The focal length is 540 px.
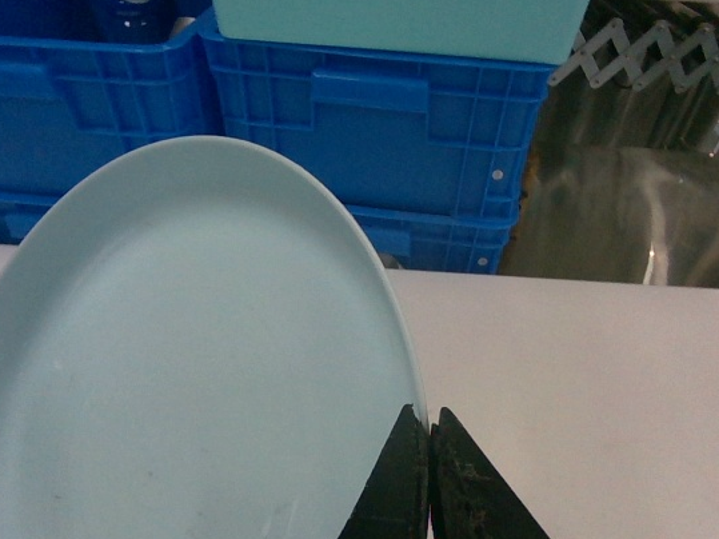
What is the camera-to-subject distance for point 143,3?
2.432 feet

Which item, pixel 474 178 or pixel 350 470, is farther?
pixel 474 178

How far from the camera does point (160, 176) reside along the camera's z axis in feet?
0.538

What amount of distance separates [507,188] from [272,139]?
23.6cm

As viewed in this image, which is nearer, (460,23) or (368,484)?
(368,484)

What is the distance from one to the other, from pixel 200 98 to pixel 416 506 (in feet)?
1.675

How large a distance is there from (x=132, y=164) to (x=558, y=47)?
0.389 meters

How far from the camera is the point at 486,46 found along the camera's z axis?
1.464ft

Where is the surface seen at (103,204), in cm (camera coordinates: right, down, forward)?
(-8.1, -2.0, 17.2)

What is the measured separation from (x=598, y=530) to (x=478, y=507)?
35.5cm

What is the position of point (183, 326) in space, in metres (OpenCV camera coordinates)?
(-0.053, 0.017, 0.162)

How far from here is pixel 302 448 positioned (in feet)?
0.422

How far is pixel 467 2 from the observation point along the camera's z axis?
425mm

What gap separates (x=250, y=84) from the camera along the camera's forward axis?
498 mm

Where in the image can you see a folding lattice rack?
(675,50)

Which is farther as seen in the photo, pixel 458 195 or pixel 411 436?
pixel 458 195

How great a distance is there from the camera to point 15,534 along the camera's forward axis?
6.50 inches

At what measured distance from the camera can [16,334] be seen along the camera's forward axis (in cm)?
18.1
